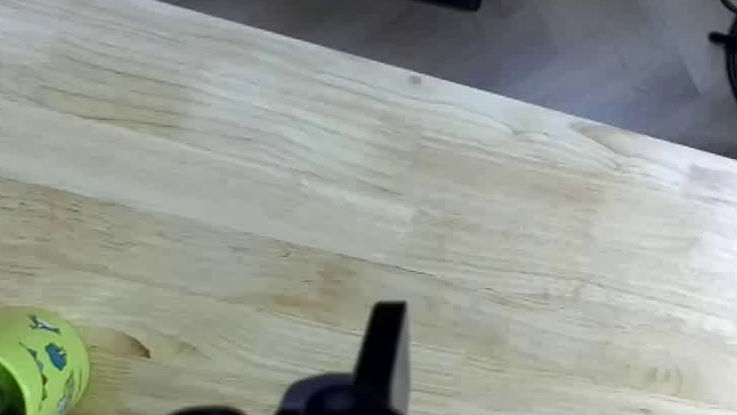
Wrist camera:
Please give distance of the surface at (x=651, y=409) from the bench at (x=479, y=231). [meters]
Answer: 0.201 m
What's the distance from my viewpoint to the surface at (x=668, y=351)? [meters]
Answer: 0.551 m
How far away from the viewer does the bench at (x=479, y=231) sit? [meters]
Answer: 0.541 m
